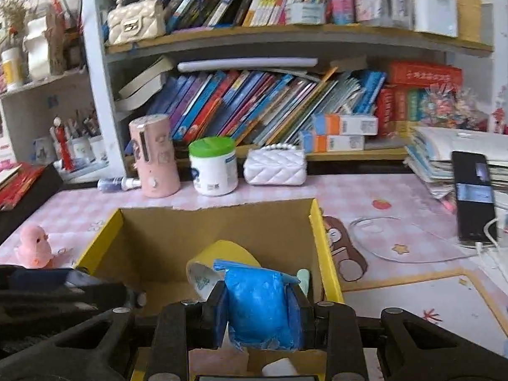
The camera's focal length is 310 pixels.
### Would the box at [144, 248] sit on the left once the photo is rotated through 180 degrees?
No.

### If this photo were rotated a quarter turn clockwise, which part would the box at [144, 248] end up in, top or bottom?
Top.

